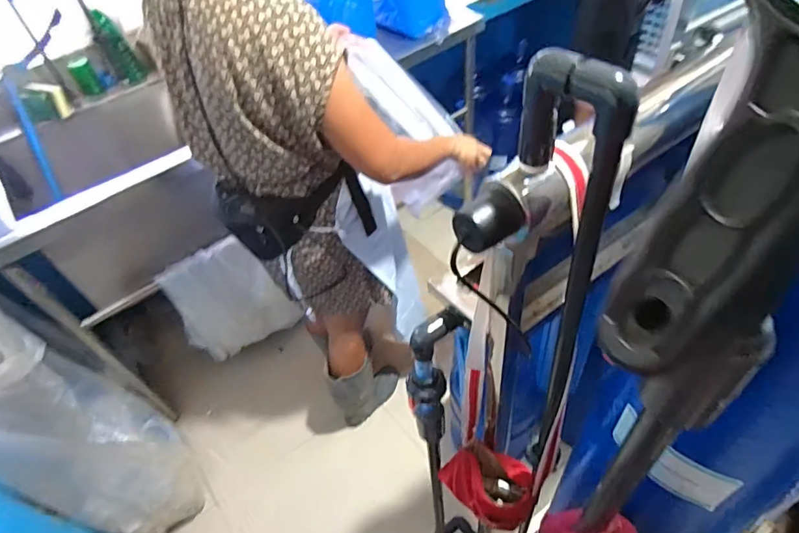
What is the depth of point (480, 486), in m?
0.801
